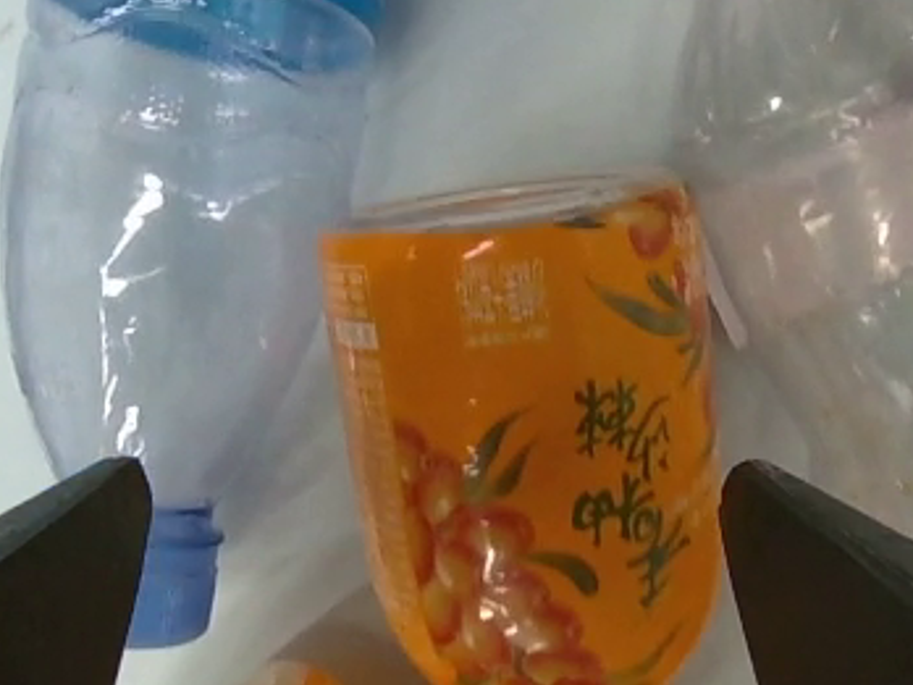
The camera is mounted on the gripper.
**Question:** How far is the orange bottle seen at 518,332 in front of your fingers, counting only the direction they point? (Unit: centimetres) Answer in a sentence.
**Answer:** Only counting the approach direction, the orange bottle seen at 518,332 is forward of the fingertip plane by 1.5 cm.

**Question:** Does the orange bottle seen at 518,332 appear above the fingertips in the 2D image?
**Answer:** Yes.

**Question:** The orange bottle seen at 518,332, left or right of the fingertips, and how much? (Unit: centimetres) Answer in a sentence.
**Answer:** The lateral move that lines the hand up with the orange bottle seen at 518,332 is 1.2 cm to the right.

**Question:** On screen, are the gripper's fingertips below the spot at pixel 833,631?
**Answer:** No.

